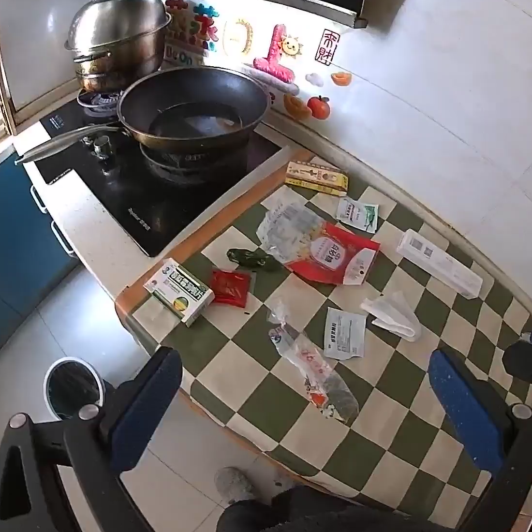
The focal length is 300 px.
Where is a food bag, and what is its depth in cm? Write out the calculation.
Location: (322, 252)
Endpoints: (262, 221), (366, 273)
Size in the image = sqrt((366 - 262)**2 + (273 - 221)**2) = 116 px
Real size ~ 21.3 cm
Depth = focal length * real size / size in the image = 300 * 21.3 / 116 = 55.1 cm
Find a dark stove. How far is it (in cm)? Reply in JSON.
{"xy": [153, 208], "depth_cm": 50.0}
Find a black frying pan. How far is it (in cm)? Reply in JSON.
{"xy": [180, 110], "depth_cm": 56.5}
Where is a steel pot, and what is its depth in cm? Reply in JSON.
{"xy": [115, 40], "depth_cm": 44.5}
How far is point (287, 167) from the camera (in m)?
0.632
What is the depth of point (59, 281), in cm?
103.5
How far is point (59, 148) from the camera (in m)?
0.349
